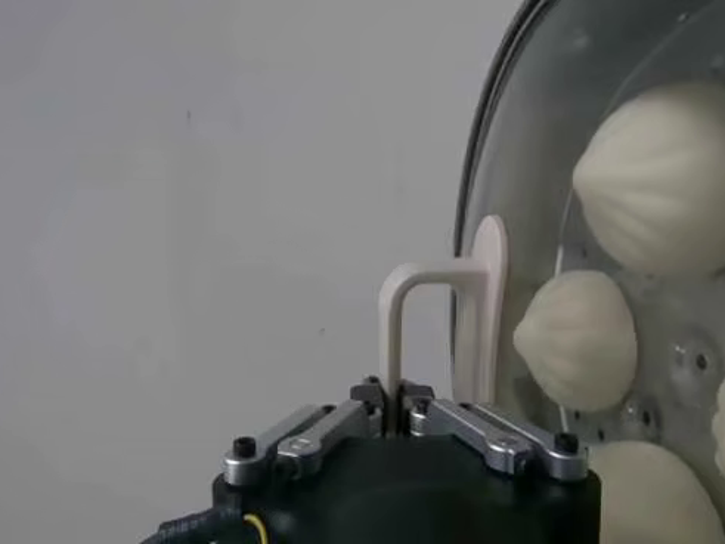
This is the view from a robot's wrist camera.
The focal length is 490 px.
The point at (325, 192) and the point at (231, 70): distance in mm? Answer in JSON.
Answer:
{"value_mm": 151}
How far do you reckon the point at (192, 77) is from the point at (220, 300) in mm? Answer in JSON.
Answer:
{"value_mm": 227}
Compute the depth of the point at (2, 487) in camera coordinates. I need it in mm. Answer in JSON.
Answer:
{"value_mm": 555}
What's the camera's distance to the point at (220, 300) in mm? Answer in JSON.
Answer:
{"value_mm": 521}
How far away from the viewer does the point at (216, 28) sit in mm? Answer in JSON.
Answer:
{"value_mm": 474}
How far is the point at (169, 231) located from the point at (2, 487) in mm? Answer in JSON.
Answer:
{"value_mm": 364}
the camera and the point at (325, 192) less than 360 mm apart? Answer in JSON.
Answer:
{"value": false}
